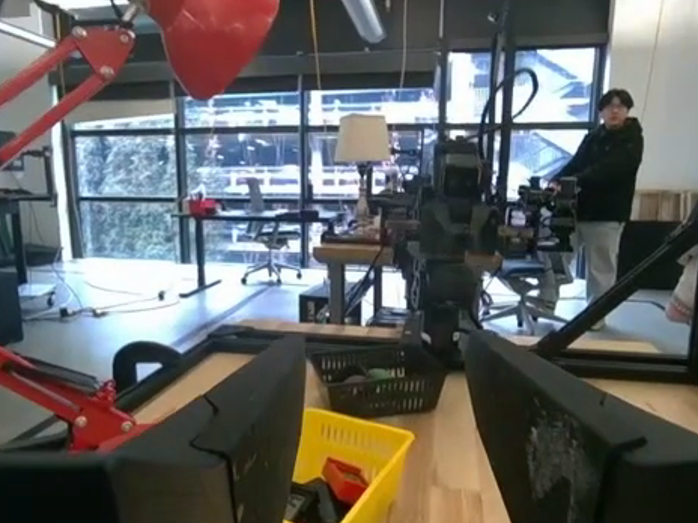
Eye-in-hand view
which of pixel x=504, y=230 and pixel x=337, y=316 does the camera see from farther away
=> pixel x=337, y=316
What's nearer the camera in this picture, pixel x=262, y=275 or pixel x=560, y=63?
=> pixel x=560, y=63
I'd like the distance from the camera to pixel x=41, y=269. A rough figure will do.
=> 465 centimetres
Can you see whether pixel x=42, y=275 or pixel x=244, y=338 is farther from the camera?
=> pixel x=42, y=275
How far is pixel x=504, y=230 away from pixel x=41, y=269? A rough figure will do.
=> 516 centimetres
